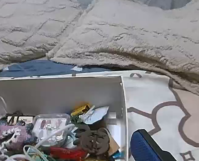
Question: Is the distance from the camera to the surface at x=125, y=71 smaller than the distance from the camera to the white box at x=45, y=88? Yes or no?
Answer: no

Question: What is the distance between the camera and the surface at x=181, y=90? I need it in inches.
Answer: 17.6

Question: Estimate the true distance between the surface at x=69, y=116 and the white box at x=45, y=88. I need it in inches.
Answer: 3.0

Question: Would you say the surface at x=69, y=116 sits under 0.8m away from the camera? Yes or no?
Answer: yes

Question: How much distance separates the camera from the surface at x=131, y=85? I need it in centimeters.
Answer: 45.1

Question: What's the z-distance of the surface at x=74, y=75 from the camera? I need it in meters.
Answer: 0.500

